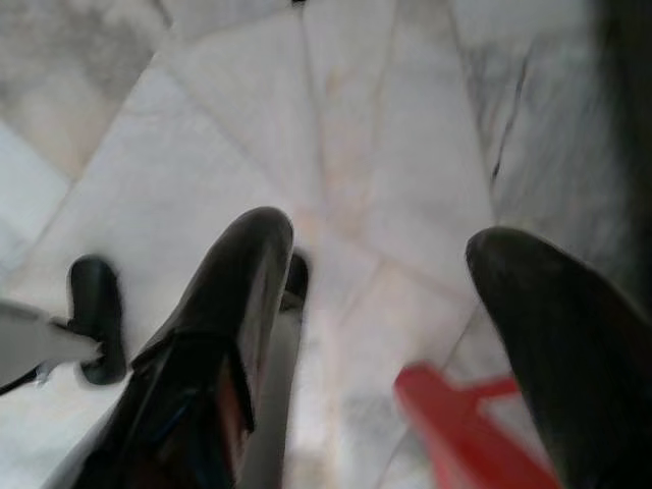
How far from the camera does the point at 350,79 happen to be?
2.071 ft

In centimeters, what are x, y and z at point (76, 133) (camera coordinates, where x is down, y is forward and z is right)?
(-16.4, 62.1, -37.8)

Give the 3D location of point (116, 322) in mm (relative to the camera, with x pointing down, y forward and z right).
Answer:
(118, 604, -308)

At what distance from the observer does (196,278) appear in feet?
0.277

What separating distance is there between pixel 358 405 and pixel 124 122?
0.564 m

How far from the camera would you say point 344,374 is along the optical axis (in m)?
0.639

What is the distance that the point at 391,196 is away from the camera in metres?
0.633

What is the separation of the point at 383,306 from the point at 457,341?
5.10 inches

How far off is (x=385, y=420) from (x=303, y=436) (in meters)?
0.131

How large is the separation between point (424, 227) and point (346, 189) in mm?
133

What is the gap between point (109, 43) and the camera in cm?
62.3

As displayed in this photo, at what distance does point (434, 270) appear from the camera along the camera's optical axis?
63.7 centimetres

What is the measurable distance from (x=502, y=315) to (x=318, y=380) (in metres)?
0.590

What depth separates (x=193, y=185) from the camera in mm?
624

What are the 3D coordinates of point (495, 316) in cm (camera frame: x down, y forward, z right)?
(1.6, 8.8, 3.7)

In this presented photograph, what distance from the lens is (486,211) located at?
2.089ft

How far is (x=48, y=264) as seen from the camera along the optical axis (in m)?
0.619

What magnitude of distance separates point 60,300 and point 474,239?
0.682m
